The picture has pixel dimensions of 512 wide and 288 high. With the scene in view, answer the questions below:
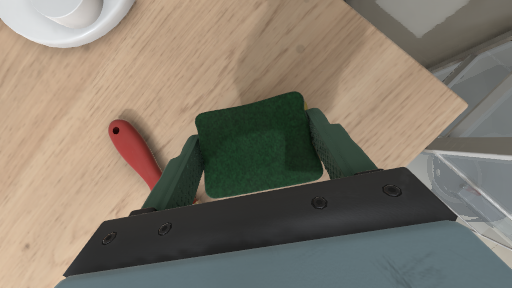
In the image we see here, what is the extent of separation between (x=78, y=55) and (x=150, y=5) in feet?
0.350

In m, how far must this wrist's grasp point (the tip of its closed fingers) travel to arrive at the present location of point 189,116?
0.100

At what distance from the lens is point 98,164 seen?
0.759 ft

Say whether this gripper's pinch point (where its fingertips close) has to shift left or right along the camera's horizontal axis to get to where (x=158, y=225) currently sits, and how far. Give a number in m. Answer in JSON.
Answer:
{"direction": "left", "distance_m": 0.032}

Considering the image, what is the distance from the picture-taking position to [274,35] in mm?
203

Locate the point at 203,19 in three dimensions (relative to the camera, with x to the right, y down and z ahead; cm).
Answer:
(-5.8, -13.7, 21.2)

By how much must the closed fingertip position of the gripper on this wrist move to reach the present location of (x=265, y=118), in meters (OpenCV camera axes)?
(0.008, -0.010, -0.012)

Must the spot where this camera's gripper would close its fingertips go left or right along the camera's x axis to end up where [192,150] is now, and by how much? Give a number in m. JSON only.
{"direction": "left", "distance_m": 0.042}

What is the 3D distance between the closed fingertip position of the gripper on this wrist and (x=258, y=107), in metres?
0.021

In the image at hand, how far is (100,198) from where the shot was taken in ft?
0.762

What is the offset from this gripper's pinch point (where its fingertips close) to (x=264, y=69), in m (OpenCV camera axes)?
(0.011, -0.071, 0.053)

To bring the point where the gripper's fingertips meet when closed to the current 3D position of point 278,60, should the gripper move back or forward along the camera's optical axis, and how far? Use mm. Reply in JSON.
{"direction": "forward", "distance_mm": 51}

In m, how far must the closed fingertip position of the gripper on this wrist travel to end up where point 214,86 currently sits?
0.092

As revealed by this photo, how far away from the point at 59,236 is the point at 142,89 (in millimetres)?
213

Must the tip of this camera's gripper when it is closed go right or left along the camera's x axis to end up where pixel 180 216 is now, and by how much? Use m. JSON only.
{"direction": "left", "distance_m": 0.025}

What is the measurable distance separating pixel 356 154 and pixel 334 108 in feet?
0.400

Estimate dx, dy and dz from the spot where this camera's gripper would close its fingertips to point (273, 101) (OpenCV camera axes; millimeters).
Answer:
(14, -22, -14)

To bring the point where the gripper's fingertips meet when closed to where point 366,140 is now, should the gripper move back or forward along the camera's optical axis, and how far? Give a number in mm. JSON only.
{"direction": "forward", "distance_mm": 43}

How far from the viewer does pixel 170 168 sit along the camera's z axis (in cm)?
11.7

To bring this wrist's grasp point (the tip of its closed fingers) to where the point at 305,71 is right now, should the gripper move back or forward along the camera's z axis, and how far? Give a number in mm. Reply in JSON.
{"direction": "forward", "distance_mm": 48}
